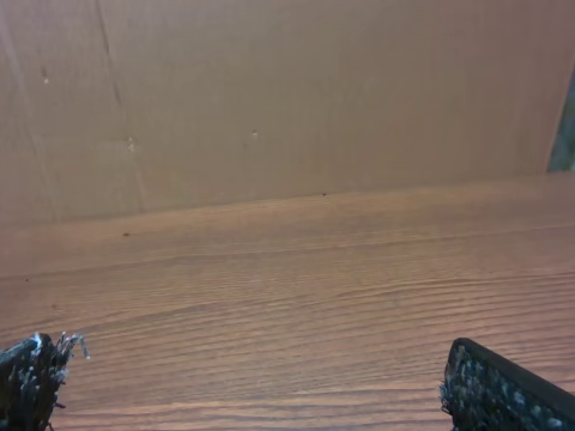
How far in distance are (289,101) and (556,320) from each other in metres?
0.42

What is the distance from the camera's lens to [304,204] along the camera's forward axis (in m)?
0.61

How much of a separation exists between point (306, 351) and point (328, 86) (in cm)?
39.0

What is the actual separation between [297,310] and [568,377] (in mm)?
218

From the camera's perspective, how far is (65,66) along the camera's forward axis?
527mm

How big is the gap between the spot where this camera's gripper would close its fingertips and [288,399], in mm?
227

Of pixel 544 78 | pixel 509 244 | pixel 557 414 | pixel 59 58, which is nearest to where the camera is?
pixel 557 414

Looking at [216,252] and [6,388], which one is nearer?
[6,388]

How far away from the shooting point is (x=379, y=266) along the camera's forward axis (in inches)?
17.61

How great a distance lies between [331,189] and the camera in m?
0.64

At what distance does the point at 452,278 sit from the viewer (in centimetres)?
42.1

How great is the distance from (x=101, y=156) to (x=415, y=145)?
1.615 feet

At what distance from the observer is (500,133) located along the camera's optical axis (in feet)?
2.07

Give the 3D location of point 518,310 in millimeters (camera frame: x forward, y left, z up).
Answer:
(371, -211, -87)

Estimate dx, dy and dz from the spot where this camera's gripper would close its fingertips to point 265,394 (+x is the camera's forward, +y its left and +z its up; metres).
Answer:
(0.206, 0.010, -0.105)

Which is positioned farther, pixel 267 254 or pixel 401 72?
pixel 401 72

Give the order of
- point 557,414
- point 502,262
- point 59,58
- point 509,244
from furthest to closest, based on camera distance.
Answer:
point 59,58 > point 509,244 > point 502,262 > point 557,414

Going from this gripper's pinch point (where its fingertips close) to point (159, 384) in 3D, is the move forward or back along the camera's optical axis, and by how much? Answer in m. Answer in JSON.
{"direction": "forward", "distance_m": 0.218}

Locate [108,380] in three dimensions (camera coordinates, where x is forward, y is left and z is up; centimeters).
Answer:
(31.8, 15.2, -14.0)

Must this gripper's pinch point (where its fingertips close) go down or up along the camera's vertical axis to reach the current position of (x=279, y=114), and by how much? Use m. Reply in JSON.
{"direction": "up", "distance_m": 0.187}

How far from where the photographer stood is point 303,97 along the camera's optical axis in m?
0.58

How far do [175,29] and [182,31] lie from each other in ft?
0.03

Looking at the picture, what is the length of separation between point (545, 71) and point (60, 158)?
744 mm

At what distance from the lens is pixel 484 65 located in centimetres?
58.4

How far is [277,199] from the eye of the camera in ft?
2.10

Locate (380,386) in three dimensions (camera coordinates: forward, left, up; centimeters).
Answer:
(30.4, -7.1, -13.1)

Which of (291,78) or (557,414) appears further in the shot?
(291,78)
